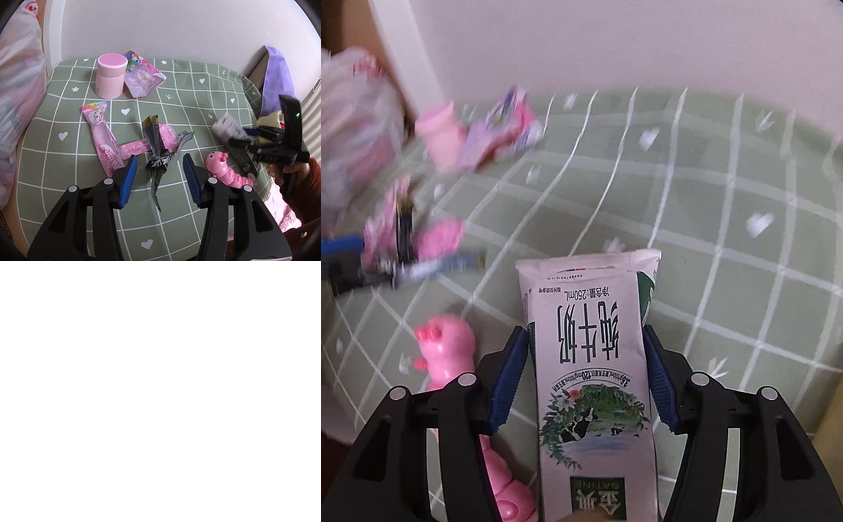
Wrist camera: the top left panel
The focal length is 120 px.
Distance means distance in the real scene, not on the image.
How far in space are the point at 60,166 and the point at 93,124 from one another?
0.242 ft

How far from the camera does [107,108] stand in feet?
0.61

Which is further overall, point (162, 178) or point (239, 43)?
point (239, 43)

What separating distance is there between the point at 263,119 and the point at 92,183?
18.73 inches

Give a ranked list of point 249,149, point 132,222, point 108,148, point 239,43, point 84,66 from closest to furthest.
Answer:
point 132,222 → point 108,148 → point 249,149 → point 84,66 → point 239,43

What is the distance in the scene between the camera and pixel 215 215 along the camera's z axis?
46 mm

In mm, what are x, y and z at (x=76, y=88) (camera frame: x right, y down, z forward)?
(-153, -77, 184)

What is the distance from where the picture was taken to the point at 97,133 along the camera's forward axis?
0.15m

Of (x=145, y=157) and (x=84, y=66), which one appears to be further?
(x=84, y=66)

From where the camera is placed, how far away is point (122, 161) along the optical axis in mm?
150

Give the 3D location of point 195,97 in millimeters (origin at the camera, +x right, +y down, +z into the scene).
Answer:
(88, -77, 283)

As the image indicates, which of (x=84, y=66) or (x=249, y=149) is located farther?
(x=84, y=66)

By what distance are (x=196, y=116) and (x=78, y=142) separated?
225 millimetres

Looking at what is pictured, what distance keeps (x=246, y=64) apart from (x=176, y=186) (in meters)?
0.46

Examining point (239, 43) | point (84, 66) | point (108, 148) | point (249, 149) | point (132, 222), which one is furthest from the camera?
point (239, 43)

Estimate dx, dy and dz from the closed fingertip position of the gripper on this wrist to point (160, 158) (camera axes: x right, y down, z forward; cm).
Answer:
(0.3, 0.2, 2.1)

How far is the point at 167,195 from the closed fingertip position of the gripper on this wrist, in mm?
55

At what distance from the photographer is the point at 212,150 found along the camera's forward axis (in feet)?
0.71

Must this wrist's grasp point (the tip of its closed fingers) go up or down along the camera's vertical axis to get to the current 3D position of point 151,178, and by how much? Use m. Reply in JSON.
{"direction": "down", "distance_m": 0.029}

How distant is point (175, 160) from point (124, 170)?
0.10m

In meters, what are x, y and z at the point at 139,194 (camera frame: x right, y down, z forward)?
(-0.023, 0.079, 0.134)

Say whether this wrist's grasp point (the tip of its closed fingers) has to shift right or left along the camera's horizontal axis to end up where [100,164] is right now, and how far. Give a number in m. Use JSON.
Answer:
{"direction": "left", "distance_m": 0.071}

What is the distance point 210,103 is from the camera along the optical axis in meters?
0.29

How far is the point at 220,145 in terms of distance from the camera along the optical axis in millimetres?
233

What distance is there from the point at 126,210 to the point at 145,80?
0.23 m

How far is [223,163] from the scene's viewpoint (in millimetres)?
169

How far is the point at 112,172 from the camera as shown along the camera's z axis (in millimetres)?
135
